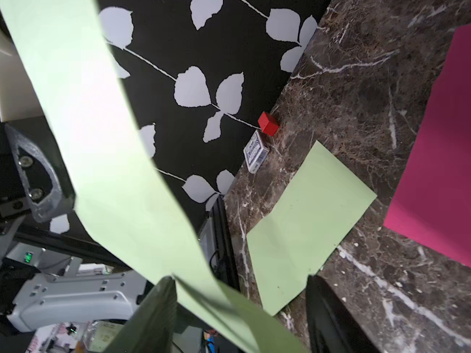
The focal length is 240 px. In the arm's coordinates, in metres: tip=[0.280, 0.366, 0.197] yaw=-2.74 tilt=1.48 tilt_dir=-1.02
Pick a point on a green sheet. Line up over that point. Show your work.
Green sheet: pixel (294, 238)
Going straight down, the gripper lands: below the image
Offset right in the image: about -0.140 m
Offset up in the image: about 0.162 m
Image right, in the arm's axes = (cos(yaw), sin(yaw)) = (cos(-2.74), sin(-2.74)) = (-0.920, -0.391)
Image up, in the arm's axes = (-sin(yaw), cos(yaw)) = (0.391, -0.920)
Move = offset right * image right + offset up * image up = -0.140 * (-0.920, -0.391) + 0.162 * (0.391, -0.920) = (0.192, -0.094) m
New position = tip + move = (0.280, 0.366) + (0.192, -0.094) = (0.472, 0.272) m
Length of the move = sqrt(0.192^2 + (-0.094)^2) = 0.214 m
Already lined up (within 0.02 m)? 0.214 >= 0.02, so no
